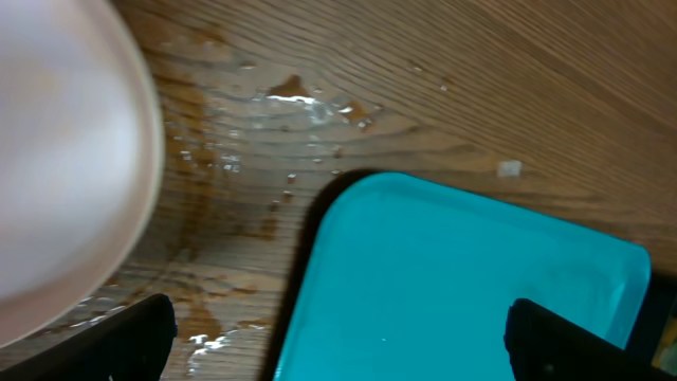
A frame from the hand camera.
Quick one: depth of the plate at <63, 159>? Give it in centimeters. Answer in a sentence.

The depth of the plate at <63, 159> is 15.7 cm.

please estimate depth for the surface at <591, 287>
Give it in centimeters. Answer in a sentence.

In this image, the depth of the surface at <591, 287> is roughly 36.4 cm.

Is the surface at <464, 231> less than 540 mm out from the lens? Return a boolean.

true

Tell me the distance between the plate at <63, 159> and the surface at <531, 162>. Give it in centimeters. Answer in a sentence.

A straight line from the plate at <63, 159> to the surface at <531, 162> would be 32.3 cm long.

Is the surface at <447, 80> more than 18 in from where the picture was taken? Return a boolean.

false

